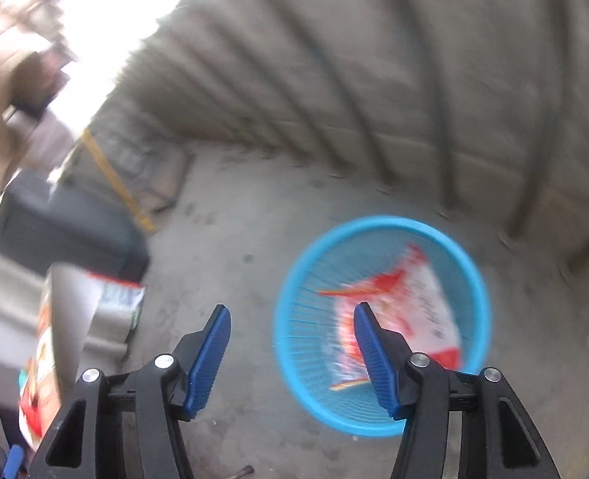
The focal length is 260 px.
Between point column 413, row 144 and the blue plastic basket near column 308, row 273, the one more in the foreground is the blue plastic basket near column 308, row 273.
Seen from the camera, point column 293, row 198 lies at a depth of 69 centimetres.
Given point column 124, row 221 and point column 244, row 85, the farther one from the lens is point column 124, row 221.
